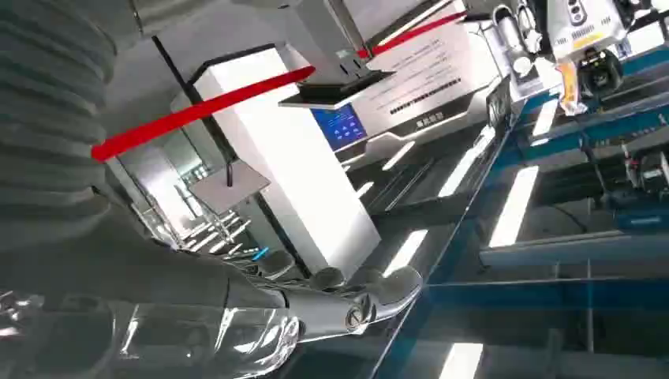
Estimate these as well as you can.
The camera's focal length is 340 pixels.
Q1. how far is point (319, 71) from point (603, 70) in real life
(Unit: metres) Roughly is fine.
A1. 1.53

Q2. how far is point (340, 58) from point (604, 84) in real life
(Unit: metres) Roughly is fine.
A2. 1.47

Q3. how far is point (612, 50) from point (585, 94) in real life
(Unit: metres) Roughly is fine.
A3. 0.24

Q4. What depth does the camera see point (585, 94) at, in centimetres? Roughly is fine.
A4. 188

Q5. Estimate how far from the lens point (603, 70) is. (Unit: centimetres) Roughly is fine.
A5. 179

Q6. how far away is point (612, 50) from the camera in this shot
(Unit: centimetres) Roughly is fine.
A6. 173

